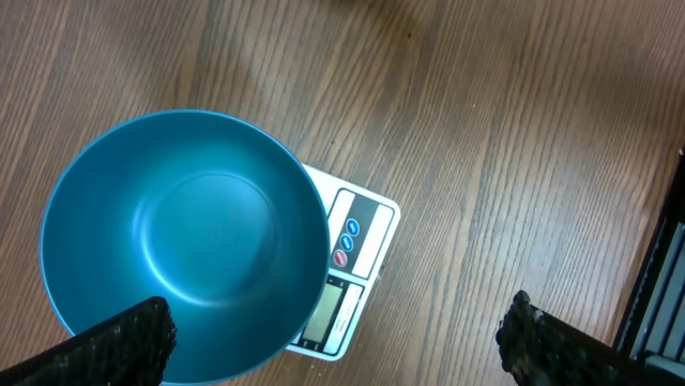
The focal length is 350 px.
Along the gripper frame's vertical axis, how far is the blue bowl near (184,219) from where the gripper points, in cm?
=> 6.2 centimeters down
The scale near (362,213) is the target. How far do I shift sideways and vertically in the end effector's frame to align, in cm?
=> 1.6 centimeters right, 7.7 centimeters down
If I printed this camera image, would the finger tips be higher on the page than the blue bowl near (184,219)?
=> no
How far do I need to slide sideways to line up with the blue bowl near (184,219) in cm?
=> 12.2 centimeters left
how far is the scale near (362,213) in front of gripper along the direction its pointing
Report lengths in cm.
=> 19.3 centimeters
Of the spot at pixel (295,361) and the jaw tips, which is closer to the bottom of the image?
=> the spot at pixel (295,361)
